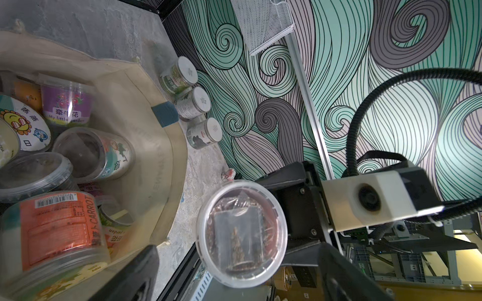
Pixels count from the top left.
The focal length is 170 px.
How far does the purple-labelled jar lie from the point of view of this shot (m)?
Approximately 0.258 m.

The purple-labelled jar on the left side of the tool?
Yes.

